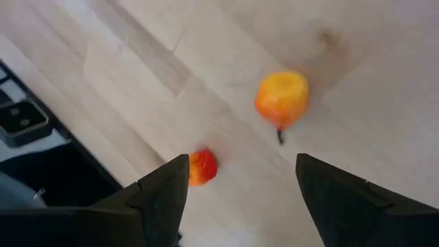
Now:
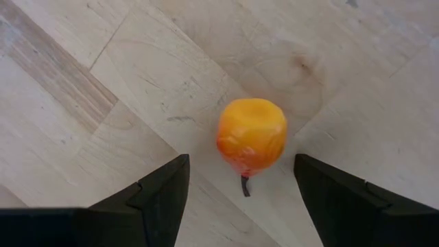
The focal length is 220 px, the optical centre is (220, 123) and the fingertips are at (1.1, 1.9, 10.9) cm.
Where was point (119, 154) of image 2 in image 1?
[194, 110]
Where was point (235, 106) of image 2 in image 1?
[269, 78]
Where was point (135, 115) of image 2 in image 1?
[203, 83]
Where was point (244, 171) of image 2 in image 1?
[278, 125]
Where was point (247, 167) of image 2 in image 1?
[279, 124]
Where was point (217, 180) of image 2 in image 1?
[260, 130]
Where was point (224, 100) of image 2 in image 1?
[265, 71]
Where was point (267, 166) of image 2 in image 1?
[296, 121]
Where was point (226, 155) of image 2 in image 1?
[262, 115]
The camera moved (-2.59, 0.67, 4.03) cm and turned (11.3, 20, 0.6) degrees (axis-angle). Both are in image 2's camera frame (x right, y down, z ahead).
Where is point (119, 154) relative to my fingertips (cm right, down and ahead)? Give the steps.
Same point in image 1: (194, 110)
Lens distortion: small, but the point shifts too little to triangulate reliably
Estimated depth: about 12.6 cm
Right of the camera = (x - centre x) * depth / focal length = (119 - 220) * 12.6 / 220 = -5.8 cm
Down from the camera = (y - centre y) * depth / focal length = (154 - 123) * 12.6 / 220 = 1.8 cm
From the fingertips = (right, down, depth) - fingertips = (-5.8, 1.8, 12.6) - (1.1, 1.9, 10.9) = (-6.9, -0.1, 1.7) cm
Would closing now pinch that exact spot? no
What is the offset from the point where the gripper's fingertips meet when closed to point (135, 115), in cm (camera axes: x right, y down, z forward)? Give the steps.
Same point in image 1: (203, 83)
Lens distortion: small
Corrected for the turn = (203, 83) rotated by (-11.3, -20, -0.6) degrees = (121, 126)
Disparity in x = 121 - 135 = -14 px
Pixels from centre = 121 - 220 = -99 px
Depth = (focal length * move right - pixels from centre * move ahead) / disparity = (220 * (-2.59) - (-99) * 4.03) / (-14) = (-569.8 - (-398.97)) / (-14) = -170.83 / (-14) = 12.2 cm
Right of the camera = (x - centre x) * depth / focal length = (135 - 220) * 12.2 / 220 = -4.7 cm
Down from the camera = (y - centre y) * depth / focal length = (115 - 123) * 12.2 / 220 = -0.4 cm
From the fingertips = (right, down, depth) - fingertips = (-4.7, -0.4, 12.2) - (1.1, 1.9, 10.9) = (-5.8, -2.3, 1.3) cm
Would closing now pinch that exact spot? no
